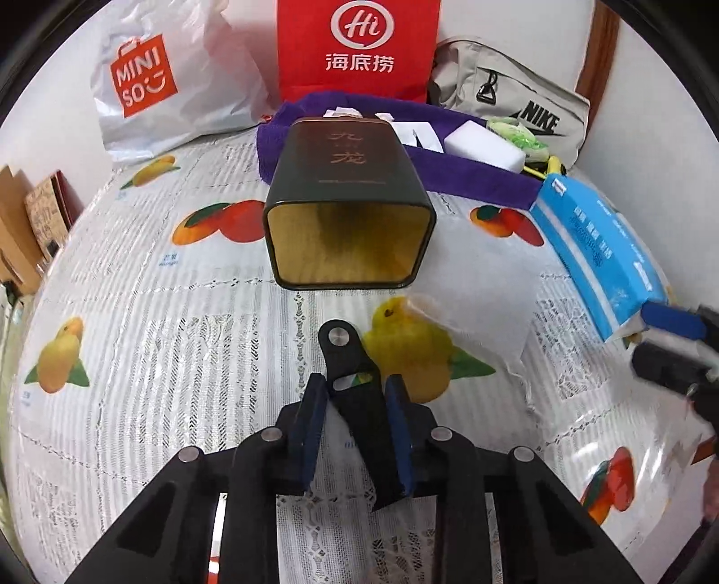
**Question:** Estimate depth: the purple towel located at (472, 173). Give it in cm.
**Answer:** 21.1 centimeters

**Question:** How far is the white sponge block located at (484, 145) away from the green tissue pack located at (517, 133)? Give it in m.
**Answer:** 0.067 meters

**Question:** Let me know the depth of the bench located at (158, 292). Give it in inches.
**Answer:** 5.8 inches

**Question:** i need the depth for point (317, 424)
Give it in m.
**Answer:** 0.092 meters

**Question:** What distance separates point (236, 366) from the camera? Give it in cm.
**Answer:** 12.9 centimeters

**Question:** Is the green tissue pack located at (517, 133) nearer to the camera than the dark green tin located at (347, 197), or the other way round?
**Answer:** the dark green tin

